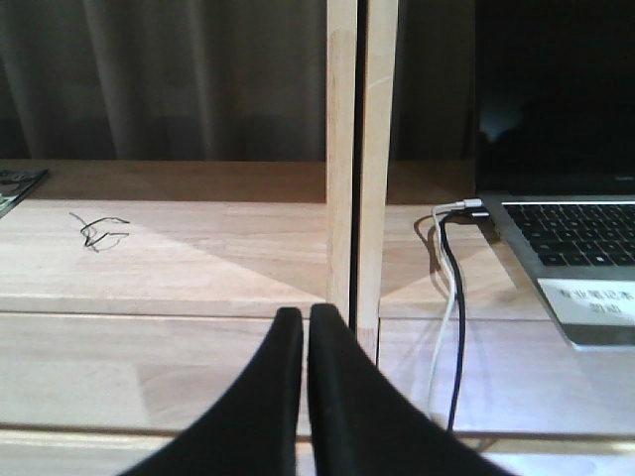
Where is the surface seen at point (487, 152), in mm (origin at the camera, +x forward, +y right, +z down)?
(525, 192, -69)

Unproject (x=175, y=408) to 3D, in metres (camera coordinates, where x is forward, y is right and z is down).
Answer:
(0.455, -0.121, 0.175)

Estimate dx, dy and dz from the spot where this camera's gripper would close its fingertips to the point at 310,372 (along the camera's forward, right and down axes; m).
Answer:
(-0.016, 0.000, 0.003)

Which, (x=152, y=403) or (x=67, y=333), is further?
(x=152, y=403)

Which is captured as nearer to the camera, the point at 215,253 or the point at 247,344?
the point at 247,344

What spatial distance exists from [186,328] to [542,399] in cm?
30.9

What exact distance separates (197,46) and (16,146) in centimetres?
34.2

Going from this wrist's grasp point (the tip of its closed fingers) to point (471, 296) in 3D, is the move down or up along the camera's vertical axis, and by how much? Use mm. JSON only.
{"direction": "down", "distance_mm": 33}

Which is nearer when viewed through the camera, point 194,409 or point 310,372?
point 310,372

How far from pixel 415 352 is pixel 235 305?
153mm

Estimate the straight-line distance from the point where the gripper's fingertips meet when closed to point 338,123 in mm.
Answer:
219

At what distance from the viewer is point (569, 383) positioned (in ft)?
1.362

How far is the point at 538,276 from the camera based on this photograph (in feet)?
1.290

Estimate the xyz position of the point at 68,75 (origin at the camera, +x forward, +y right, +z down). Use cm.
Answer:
(71.6, -34.4, -20.5)

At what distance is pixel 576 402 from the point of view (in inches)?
16.77

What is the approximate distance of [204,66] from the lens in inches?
27.00

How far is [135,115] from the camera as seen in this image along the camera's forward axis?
0.725 m

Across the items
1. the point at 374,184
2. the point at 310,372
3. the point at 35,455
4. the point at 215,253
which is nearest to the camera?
the point at 310,372

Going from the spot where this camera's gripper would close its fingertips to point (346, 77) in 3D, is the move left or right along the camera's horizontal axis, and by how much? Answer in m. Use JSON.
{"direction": "right", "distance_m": 0.025}

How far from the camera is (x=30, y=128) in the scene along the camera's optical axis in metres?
0.753

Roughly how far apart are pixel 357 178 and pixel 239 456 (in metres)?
0.297

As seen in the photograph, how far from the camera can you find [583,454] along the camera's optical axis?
45.8cm

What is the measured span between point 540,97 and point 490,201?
0.122m

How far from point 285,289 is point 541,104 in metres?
0.336

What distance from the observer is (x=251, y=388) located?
81mm

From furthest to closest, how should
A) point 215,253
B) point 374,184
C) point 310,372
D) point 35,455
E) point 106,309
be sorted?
point 35,455 → point 215,253 → point 106,309 → point 374,184 → point 310,372

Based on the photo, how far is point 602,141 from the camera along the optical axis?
0.518 metres
